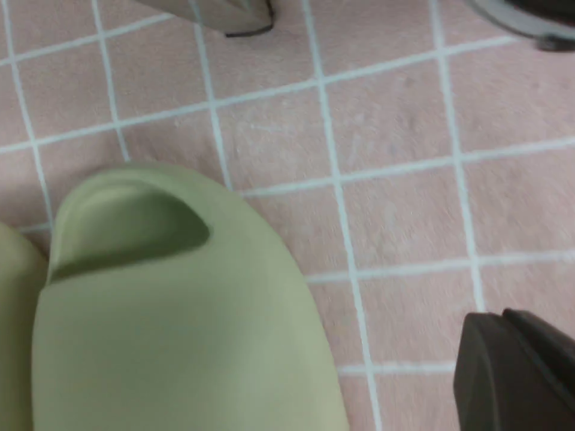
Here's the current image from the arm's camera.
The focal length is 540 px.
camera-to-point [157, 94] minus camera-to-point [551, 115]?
The gap is 1.7 inches.
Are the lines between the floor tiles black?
No, they're white or pale.
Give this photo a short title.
Green footwear on pinkish tiles
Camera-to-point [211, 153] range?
Point [211, 153] sits about 9.4 inches away.
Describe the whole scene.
A smooth, pale green object that looks like a slide sandal lies on a pinkish tiled surface with pale grout lines, with part of a similar greenish item at the left edge. Parts of other objects show along the top edge, and a dark gripper part is in the bottom right corner. The right side of the photo looks blurry.
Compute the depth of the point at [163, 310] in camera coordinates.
Looks like 7.9 inches.
